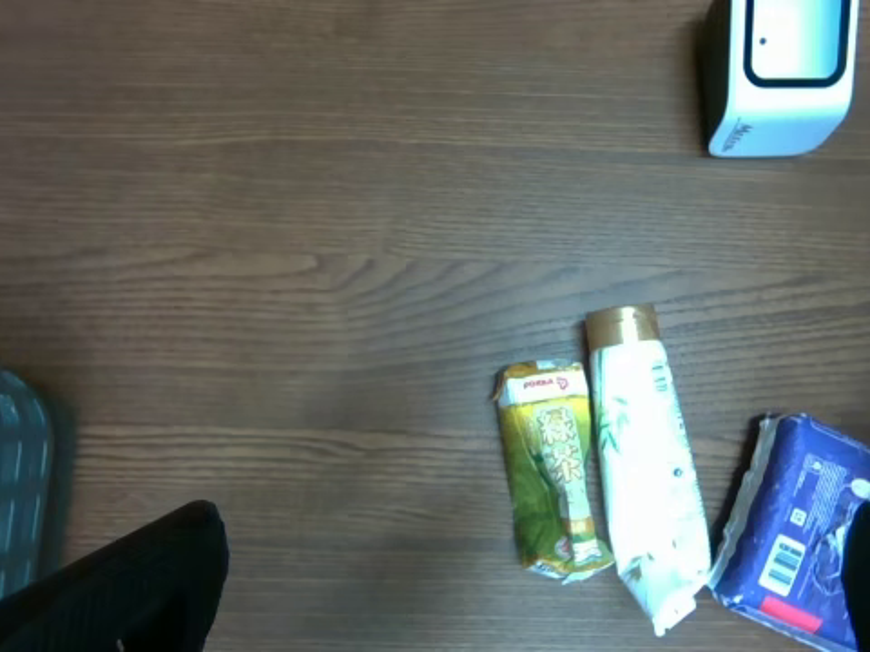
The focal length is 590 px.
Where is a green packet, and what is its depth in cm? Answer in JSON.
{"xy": [544, 397], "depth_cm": 37.1}
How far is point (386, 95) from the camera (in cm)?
44.2
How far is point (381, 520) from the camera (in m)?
0.396
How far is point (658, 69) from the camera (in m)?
0.462
